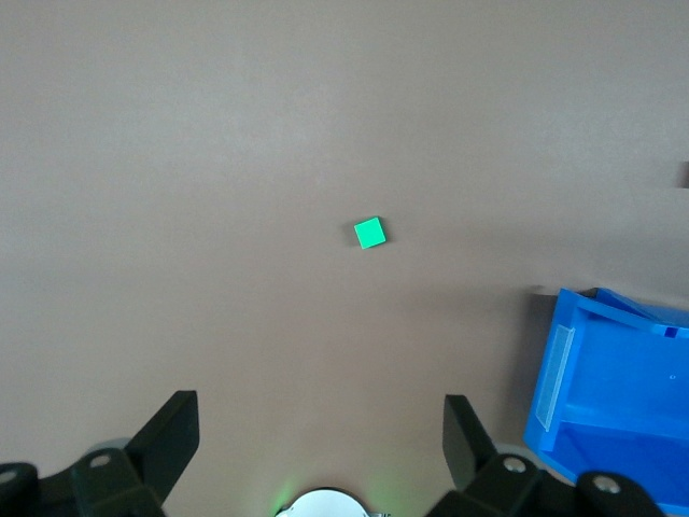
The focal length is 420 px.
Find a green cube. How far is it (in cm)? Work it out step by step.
Position in the image: (369, 231)
Edge pixels: (357, 237), (383, 228)
Size in the image = sqrt((383 - 357)^2 + (237 - 228)^2) = 28 px
Real size: about 3.8 cm
Distance from the camera = focal length * real size / size in the image = 420 * 3.8 / 28 = 57.0 cm
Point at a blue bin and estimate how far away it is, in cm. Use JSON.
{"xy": [610, 399], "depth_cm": 63.6}
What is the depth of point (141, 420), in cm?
70.7
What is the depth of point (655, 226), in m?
0.579
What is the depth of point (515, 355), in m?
0.631
